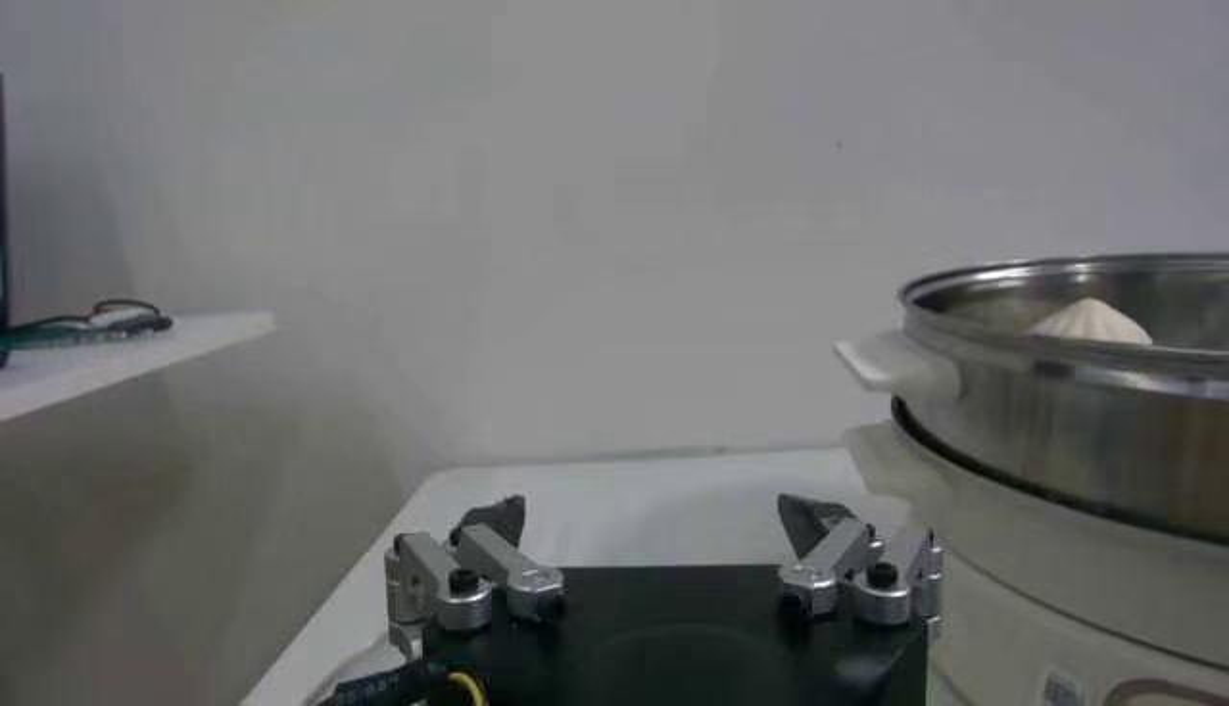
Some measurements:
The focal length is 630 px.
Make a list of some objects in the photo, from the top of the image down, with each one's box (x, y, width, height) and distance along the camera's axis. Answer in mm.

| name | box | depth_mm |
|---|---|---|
| stainless steel steamer pot | [837, 255, 392, 288] | 238 |
| white shelf | [0, 313, 275, 109] | 402 |
| white electric cooker | [845, 422, 384, 284] | 285 |

